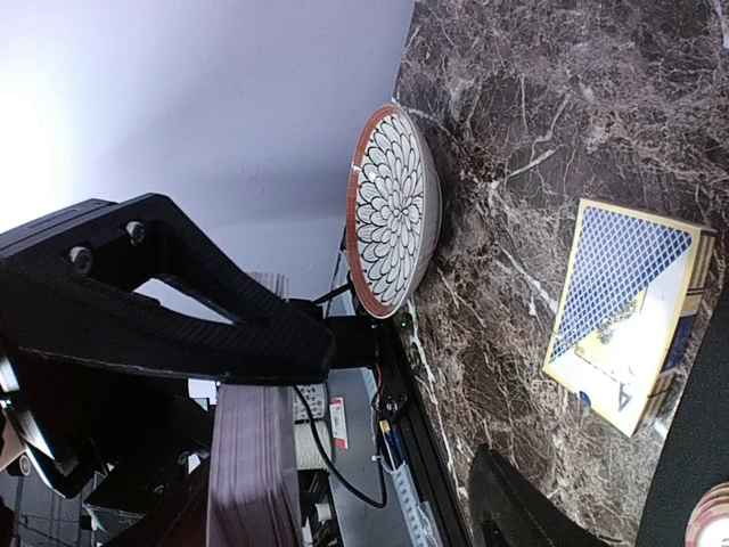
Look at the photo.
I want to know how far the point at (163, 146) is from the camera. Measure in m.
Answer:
Roughly 0.440 m.
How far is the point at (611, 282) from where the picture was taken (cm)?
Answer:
Roughly 14.3 cm.
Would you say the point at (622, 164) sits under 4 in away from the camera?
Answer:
Nope.
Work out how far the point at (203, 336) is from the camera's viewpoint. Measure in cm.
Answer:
Roughly 7.6 cm.
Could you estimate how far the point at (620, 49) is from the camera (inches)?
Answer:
Roughly 5.5 in.
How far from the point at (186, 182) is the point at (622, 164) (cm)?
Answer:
Roughly 49.1 cm.
